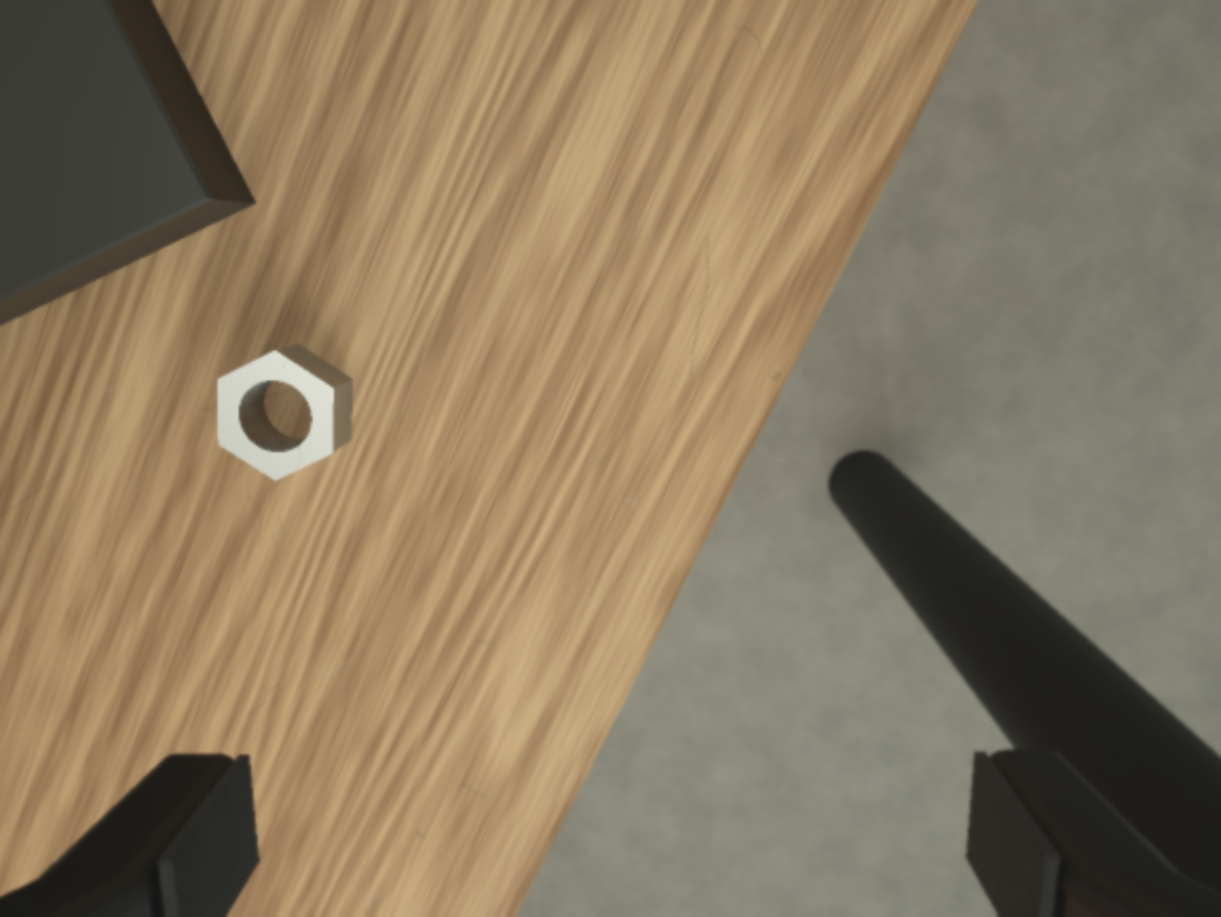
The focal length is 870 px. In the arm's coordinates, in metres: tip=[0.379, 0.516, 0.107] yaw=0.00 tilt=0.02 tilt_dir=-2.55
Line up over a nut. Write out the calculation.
Nut: at (256, 427)
Spot straight below the gripper: (626, 502)
Offset right in the picture: about -0.085 m
Offset up in the picture: about 0.020 m
Picture right, in the arm's axes = (cos(yaw), sin(yaw)) = (cos(0.00), sin(0.00)) = (1.000, 0.000)
Picture up, in the arm's axes = (-sin(yaw), cos(yaw)) = (0.000, 1.000)
Move = offset right * picture right + offset up * picture up = -0.085 * (1.000, 0.000) + 0.020 * (0.000, 1.000) = (-0.085, 0.020) m
New position = tip + move = (0.379, 0.516) + (-0.085, 0.020) = (0.294, 0.536) m
Length of the move = sqrt((-0.085)^2 + 0.020^2) = 0.087 m
Lined up before the move (within 0.02 m)? 0.087 >= 0.02, so no
